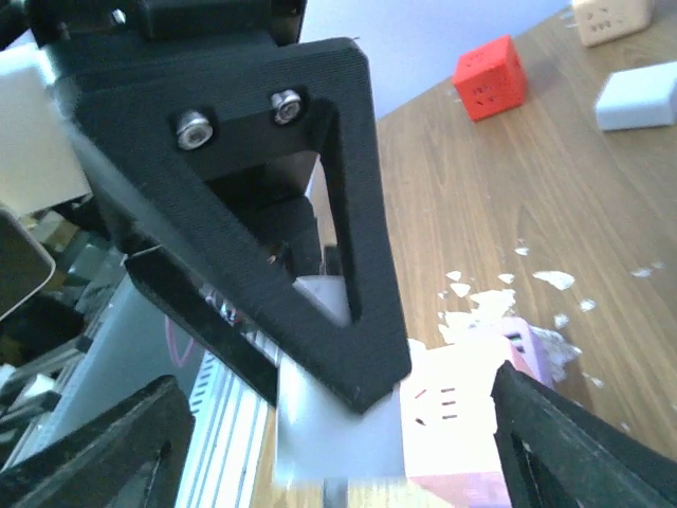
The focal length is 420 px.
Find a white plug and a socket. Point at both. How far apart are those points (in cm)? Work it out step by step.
White plug: at (638, 97), depth ≈ 32.3 cm
Socket: at (603, 20), depth ≈ 41.8 cm
Offset in the image plane ≈ 12.0 cm
Depth offset = 41.8 - 32.3 = 9.5 cm
Straight-line distance = √(offset in the image plane² + depth offset²) = √(12.0² + 9.5²) = 15.3 cm
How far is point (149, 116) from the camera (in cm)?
7.2
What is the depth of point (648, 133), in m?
0.329
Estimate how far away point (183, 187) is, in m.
0.074
